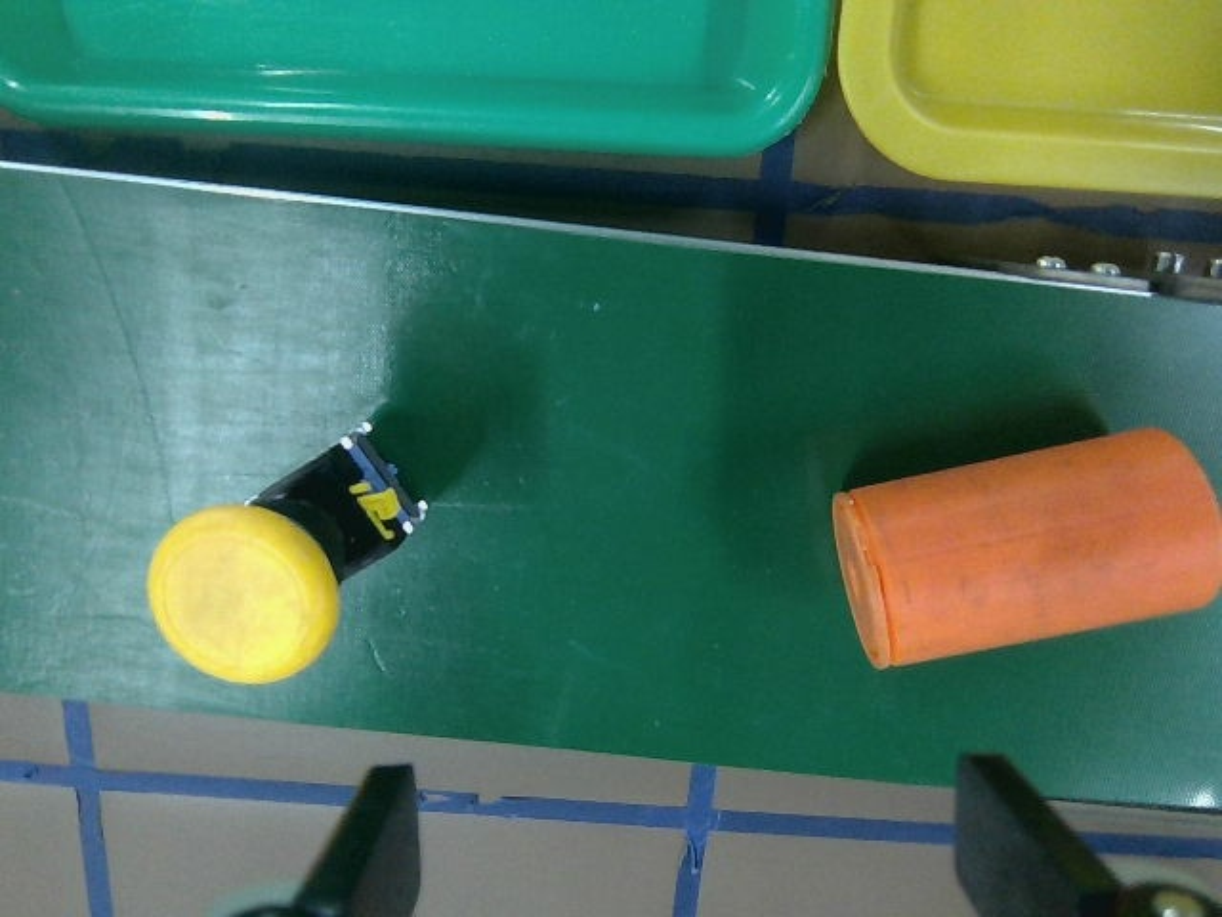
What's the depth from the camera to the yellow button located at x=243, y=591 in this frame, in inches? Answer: 7.4 in.
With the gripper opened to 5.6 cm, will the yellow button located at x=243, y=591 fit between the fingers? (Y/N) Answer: Y.
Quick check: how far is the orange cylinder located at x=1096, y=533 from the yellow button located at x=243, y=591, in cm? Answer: 19.7 cm.
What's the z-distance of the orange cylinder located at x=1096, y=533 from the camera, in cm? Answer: 21.4 cm.
